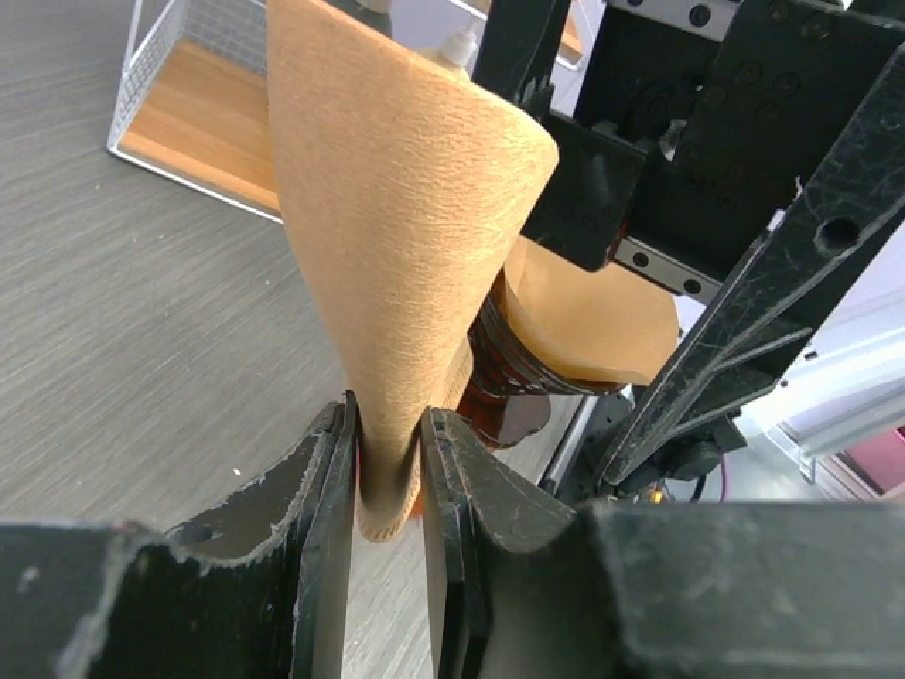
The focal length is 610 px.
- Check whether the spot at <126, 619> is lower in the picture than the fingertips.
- Yep
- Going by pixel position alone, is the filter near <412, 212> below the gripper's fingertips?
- Nope
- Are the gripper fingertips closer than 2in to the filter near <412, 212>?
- Nope
